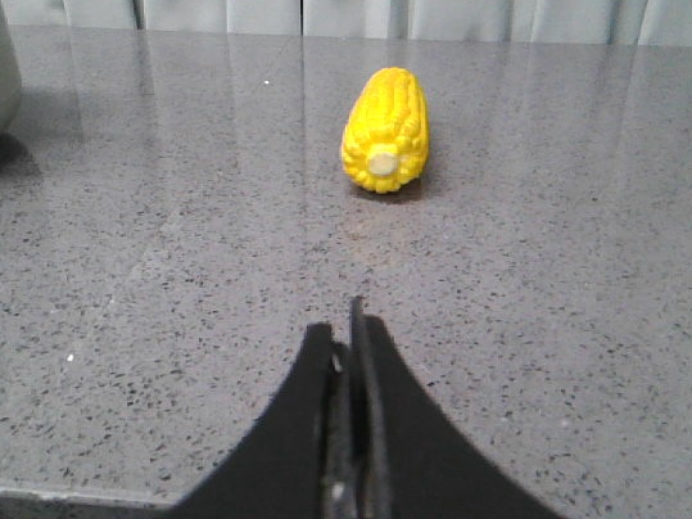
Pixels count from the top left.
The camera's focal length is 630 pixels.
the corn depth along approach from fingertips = 23.6 centimetres
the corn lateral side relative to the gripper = Right
